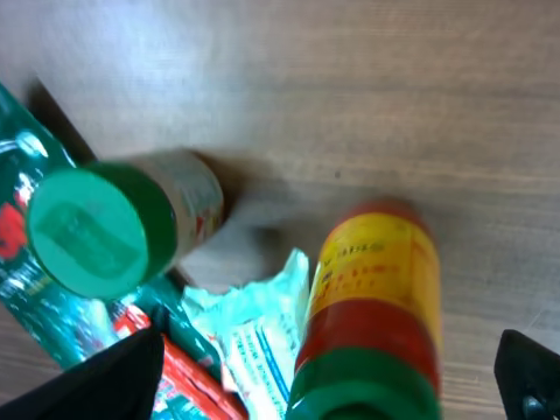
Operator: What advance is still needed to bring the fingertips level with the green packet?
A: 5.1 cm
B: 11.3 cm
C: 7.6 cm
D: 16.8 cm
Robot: D: 16.8 cm
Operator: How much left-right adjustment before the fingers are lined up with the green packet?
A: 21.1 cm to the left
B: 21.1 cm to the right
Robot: A: 21.1 cm to the left
